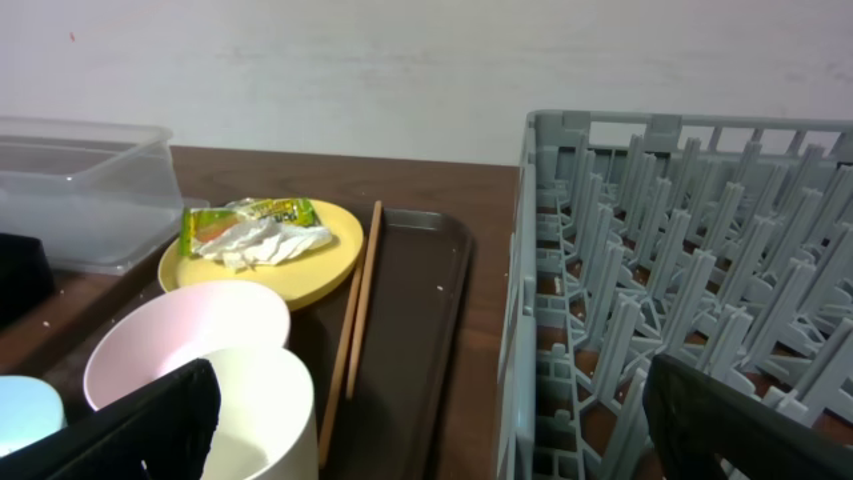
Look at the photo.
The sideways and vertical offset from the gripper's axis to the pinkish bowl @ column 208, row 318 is 15.7 centimeters left and 11.2 centimeters down.
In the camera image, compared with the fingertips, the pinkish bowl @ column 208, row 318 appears higher.
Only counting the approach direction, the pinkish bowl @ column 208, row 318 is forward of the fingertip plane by 18.8 centimeters.
